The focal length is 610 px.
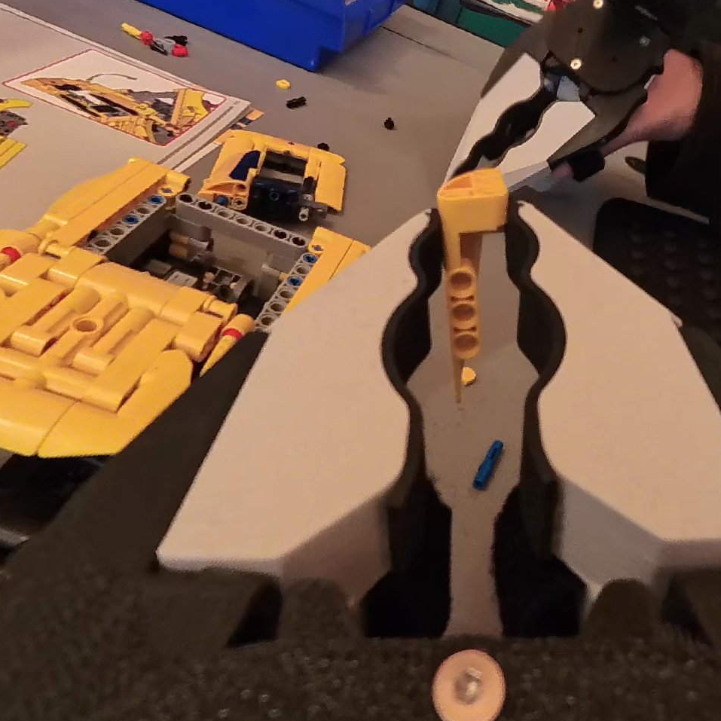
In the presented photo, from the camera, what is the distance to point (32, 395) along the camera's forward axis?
0.526 feet

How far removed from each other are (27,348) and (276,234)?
11.2cm

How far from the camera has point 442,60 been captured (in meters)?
0.572

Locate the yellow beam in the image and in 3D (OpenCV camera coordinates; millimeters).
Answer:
(465,265), at (25, -23, 135)

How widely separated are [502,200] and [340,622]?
89 mm

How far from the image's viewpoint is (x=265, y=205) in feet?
1.058

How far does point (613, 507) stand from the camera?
0.220 ft

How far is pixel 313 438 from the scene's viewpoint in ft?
0.268

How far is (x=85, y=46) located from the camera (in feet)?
1.342

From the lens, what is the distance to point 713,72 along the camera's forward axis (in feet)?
1.068

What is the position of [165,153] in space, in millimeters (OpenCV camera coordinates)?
(-103, -119, 351)

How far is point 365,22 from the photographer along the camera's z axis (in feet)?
1.579

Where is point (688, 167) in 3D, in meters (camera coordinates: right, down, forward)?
(0.222, -0.132, 0.360)
